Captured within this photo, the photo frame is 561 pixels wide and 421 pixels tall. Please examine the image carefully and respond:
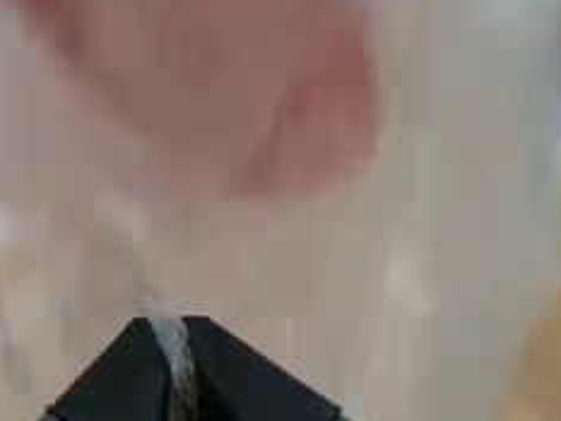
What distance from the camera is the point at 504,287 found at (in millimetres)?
321

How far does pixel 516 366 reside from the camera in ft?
1.00

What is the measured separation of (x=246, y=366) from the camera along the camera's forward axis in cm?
8.8

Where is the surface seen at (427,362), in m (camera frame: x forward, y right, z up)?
(0.302, 0.051, -0.055)

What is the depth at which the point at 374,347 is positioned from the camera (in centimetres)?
30.1

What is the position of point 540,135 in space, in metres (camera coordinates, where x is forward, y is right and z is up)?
(0.354, 0.103, 0.031)

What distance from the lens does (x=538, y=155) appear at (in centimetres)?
35.0

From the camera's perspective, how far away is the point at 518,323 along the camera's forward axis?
1.033 feet

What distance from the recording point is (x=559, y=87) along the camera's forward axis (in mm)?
364

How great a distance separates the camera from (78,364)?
0.997ft

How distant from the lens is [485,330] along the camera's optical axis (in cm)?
31.1

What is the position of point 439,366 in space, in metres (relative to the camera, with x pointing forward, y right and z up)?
(0.302, 0.055, -0.057)
